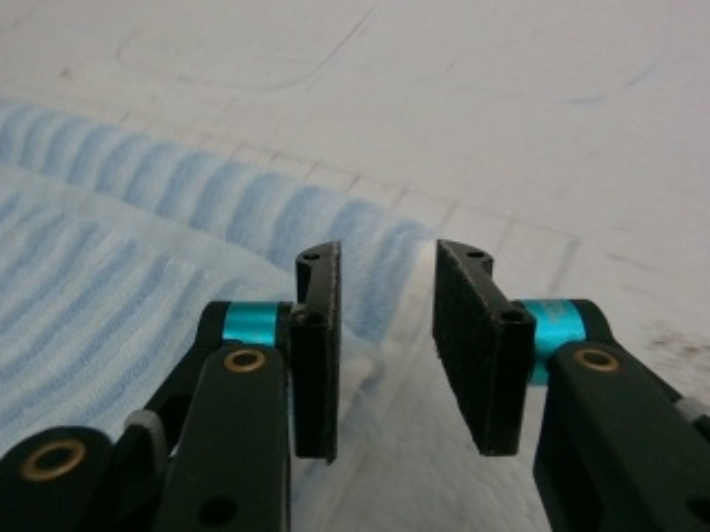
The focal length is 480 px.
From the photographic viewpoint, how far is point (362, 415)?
130 mm

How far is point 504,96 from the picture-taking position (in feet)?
0.629

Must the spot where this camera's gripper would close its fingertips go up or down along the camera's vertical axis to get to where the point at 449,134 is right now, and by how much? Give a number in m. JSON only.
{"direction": "up", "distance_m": 0.057}

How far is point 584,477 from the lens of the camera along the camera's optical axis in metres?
0.061

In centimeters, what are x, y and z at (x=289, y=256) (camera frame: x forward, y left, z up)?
(16.6, 2.3, 0.3)

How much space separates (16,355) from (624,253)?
0.202 meters

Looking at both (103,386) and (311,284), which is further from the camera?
(103,386)

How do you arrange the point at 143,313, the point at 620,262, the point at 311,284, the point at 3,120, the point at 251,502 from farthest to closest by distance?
the point at 3,120 > the point at 143,313 > the point at 620,262 > the point at 311,284 > the point at 251,502

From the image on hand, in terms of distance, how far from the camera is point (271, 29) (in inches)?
10.18

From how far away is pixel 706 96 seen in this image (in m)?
0.172

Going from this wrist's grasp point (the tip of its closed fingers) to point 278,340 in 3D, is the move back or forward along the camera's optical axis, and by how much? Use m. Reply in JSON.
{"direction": "back", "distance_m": 0.034}

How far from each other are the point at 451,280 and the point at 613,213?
0.278 feet

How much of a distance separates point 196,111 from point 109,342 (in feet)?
0.398

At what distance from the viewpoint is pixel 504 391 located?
0.074m

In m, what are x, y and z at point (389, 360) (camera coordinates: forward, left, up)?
(0.138, -0.010, -0.027)

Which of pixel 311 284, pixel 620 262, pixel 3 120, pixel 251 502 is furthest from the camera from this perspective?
pixel 3 120

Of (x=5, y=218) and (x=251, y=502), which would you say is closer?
(x=251, y=502)

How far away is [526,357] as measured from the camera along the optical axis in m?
0.073

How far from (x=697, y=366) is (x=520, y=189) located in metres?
0.073

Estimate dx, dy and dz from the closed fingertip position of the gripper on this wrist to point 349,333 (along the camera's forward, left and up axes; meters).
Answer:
(0.033, 0.007, -0.014)

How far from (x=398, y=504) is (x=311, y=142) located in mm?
139

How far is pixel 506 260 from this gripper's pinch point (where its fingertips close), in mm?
56

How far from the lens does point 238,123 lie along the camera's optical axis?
0.216 m

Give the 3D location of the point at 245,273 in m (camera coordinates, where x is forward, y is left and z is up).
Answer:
(0.166, 0.038, -0.003)

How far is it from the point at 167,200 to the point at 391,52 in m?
0.122

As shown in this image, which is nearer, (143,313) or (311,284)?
(311,284)

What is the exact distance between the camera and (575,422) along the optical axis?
6.2 centimetres
